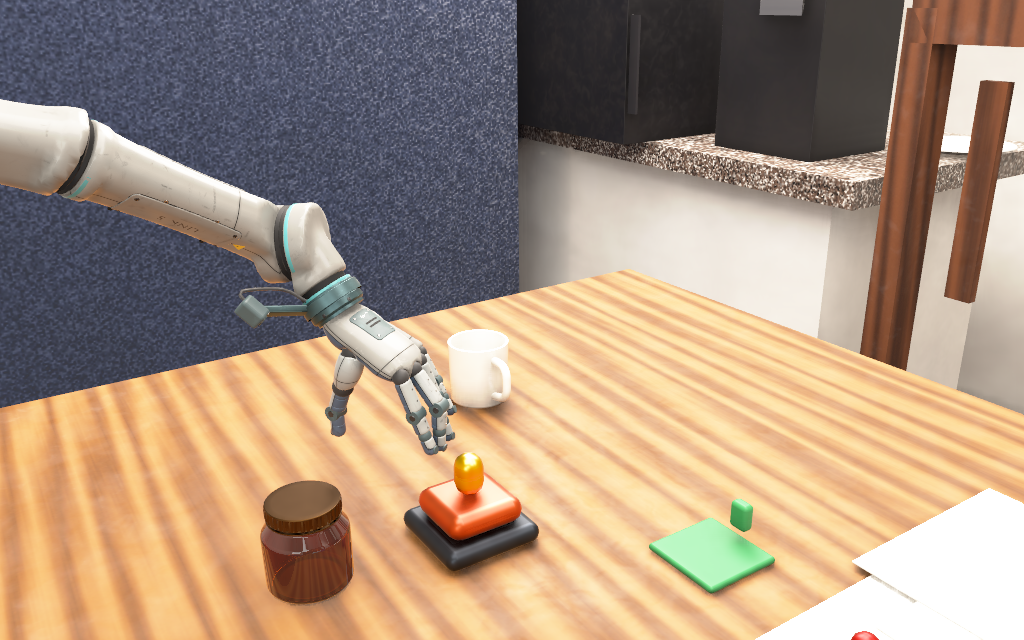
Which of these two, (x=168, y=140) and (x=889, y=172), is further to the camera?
(x=168, y=140)

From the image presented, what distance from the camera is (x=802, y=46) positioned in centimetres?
196.8

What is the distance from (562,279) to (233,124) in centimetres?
120.5

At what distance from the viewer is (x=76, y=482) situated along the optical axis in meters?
1.033

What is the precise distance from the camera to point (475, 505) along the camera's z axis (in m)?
0.885

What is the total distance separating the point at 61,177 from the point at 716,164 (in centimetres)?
167.7

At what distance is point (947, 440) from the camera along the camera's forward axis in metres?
1.104

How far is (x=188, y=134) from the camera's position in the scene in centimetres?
203.8

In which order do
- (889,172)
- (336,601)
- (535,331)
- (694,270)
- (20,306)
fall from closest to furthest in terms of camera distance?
1. (336,601)
2. (535,331)
3. (889,172)
4. (20,306)
5. (694,270)

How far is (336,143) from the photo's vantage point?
224.1 cm

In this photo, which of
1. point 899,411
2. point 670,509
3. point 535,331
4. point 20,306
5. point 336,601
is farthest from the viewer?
point 20,306

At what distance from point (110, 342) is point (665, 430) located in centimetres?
148.6

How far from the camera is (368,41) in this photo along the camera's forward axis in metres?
2.210

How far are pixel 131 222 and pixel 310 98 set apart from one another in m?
0.519

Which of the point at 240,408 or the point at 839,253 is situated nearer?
the point at 240,408

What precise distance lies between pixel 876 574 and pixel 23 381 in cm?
186.5

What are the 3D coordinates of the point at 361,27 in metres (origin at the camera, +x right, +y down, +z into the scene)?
(-0.376, -0.730, 2.190)

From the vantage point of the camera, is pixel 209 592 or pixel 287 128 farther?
pixel 287 128

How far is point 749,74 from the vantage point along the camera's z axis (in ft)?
6.922

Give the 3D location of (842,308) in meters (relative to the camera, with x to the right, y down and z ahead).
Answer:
(0.784, -0.027, 2.081)

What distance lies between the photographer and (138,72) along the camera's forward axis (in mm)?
1943

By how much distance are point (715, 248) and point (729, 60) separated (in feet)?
1.537

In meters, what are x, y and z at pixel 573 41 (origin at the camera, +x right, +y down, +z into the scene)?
(0.166, -0.752, 2.369)
